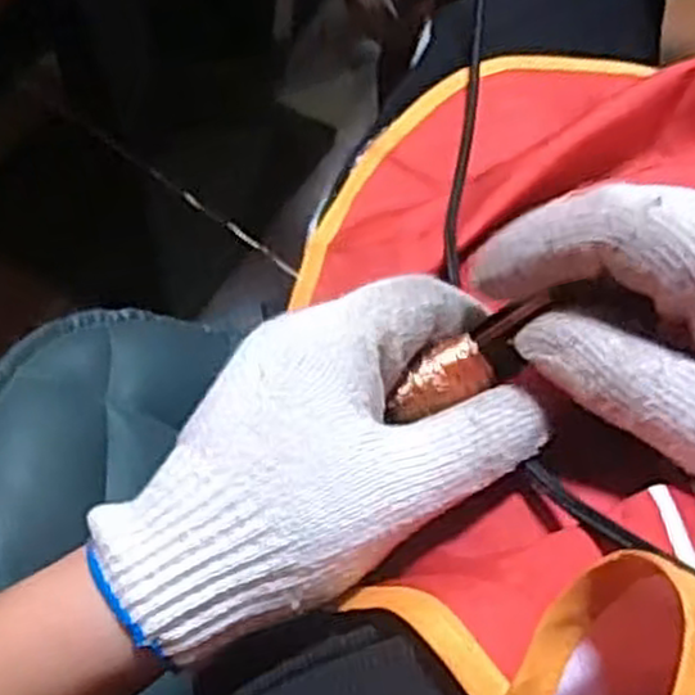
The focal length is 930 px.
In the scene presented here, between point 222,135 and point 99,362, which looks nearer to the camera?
point 99,362

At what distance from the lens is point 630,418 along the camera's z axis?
27.9 centimetres

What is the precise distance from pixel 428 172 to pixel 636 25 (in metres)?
0.24

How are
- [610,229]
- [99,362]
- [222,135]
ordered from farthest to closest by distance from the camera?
1. [222,135]
2. [99,362]
3. [610,229]

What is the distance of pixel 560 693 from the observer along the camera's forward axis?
215mm

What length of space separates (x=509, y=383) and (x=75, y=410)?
0.28 meters

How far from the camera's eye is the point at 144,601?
0.26 metres

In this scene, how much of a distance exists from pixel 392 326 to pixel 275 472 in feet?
0.20

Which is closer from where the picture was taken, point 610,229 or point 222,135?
point 610,229

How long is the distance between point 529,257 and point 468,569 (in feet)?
0.31

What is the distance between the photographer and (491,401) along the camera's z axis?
11.61 inches

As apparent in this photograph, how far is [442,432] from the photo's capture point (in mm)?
285

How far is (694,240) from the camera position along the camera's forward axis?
265 mm

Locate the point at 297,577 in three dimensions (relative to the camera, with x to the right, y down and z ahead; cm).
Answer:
(-1.5, 6.8, 26.9)

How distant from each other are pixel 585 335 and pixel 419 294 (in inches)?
2.09

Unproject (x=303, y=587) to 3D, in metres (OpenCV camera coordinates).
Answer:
(-0.013, 0.072, 0.271)

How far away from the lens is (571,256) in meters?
0.28

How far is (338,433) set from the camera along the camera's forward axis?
27.7 centimetres

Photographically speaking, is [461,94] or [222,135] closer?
[461,94]

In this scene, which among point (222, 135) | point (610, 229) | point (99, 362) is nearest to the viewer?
point (610, 229)

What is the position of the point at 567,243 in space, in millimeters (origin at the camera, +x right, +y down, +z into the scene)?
(62, -29, 278)

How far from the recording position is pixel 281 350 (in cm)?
28.7

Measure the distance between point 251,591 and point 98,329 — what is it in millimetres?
313
